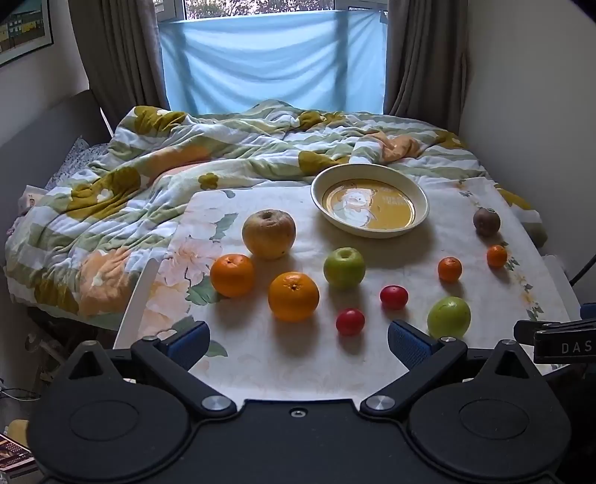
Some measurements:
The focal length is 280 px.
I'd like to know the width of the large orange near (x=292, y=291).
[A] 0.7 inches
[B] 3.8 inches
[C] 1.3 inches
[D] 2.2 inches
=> [D]
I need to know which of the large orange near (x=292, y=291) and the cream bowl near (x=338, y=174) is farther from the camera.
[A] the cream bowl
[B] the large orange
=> [A]
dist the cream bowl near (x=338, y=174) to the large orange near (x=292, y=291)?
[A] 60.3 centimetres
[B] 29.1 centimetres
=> [B]
